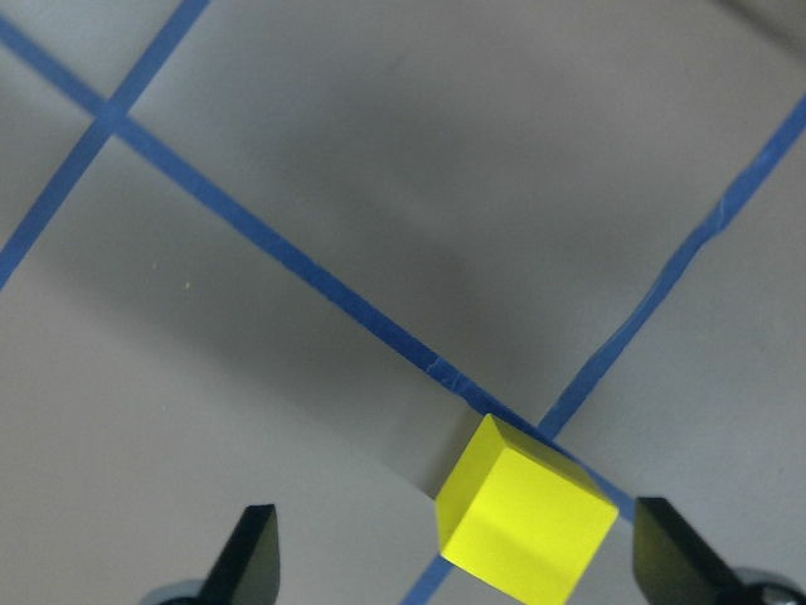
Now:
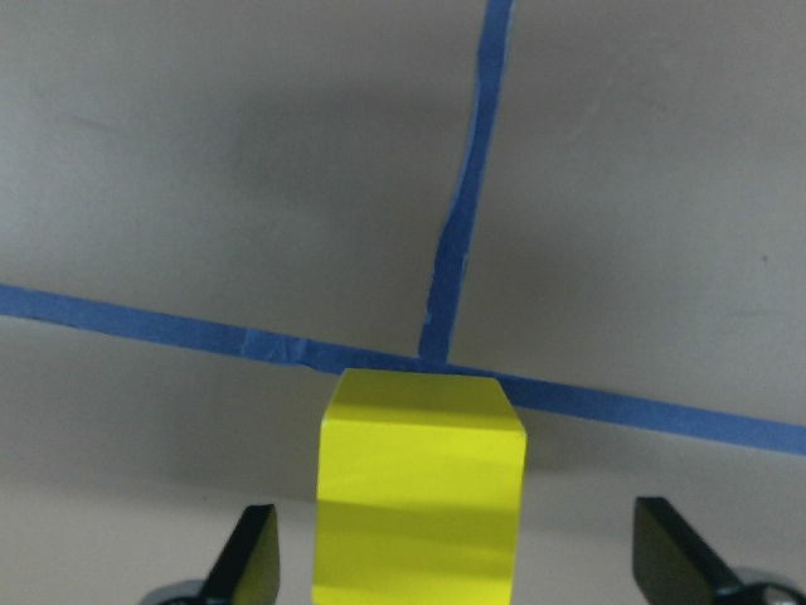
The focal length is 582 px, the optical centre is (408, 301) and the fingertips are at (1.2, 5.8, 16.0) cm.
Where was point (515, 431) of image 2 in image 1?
[612, 507]
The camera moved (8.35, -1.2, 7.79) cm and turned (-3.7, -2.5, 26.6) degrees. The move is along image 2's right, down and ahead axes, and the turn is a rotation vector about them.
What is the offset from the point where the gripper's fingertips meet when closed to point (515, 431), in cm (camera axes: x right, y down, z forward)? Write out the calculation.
In image 1: (612, 507)
Lens distortion: small
Corrected for the turn = (612, 507) rotated by (3.7, 2.5, -26.6) degrees = (700, 352)
Parallax in x = 700 - 515 = 185 px
Pixels from centre = 700 - 408 = 292 px
Depth = (focal length * move right - pixels from centre * move ahead) / parallax = (582 * 8.35 - 292 * 7.79) / 185 = (4859.7 - 2274.68) / 185 = 2585.02 / 185 = 14.0 cm
Right of the camera = (x - centre x) * depth / focal length = (515 - 408) * 14.0 / 582 = 2.6 cm
Down from the camera = (y - centre y) * depth / focal length = (431 - 301) * 14.0 / 582 = 3.1 cm
From the fingertips = (right, down, depth) - fingertips = (2.6, 3.1, 14.0) - (1.2, 5.8, 16.0) = (1.4, -2.7, -2.0) cm
Between the fingers? no
